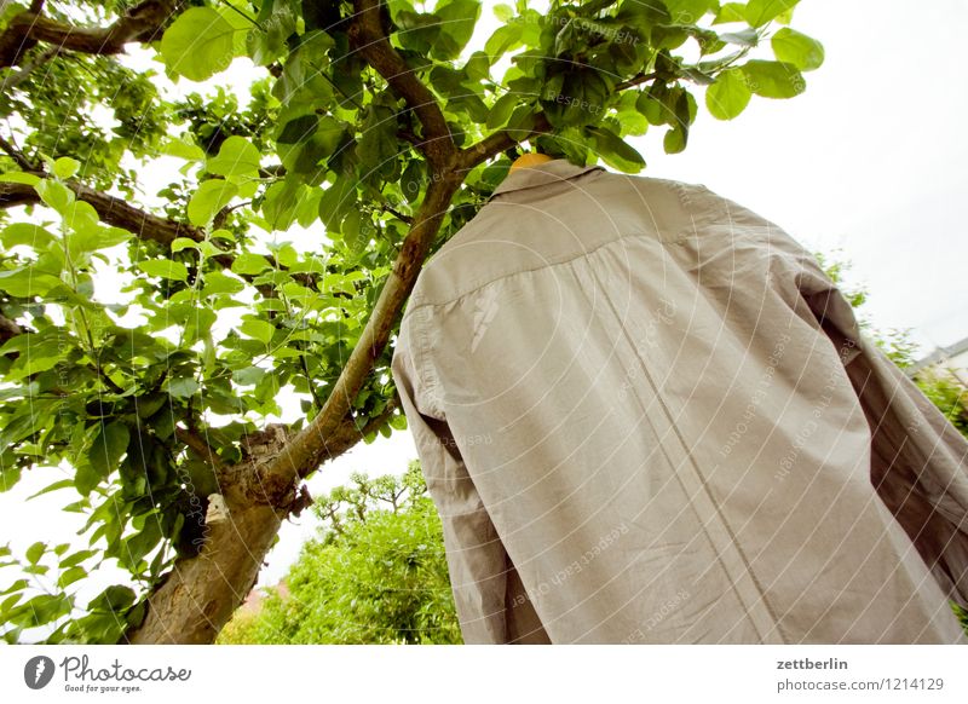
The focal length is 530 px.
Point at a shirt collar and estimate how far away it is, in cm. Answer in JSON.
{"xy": [541, 176], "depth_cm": 80.6}
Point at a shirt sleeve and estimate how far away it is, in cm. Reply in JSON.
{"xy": [456, 509], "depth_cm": 72.7}
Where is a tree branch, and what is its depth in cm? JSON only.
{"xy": [359, 358], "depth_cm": 89.8}
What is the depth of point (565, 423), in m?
0.684
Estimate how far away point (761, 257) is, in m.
0.704
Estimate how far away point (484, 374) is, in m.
0.721
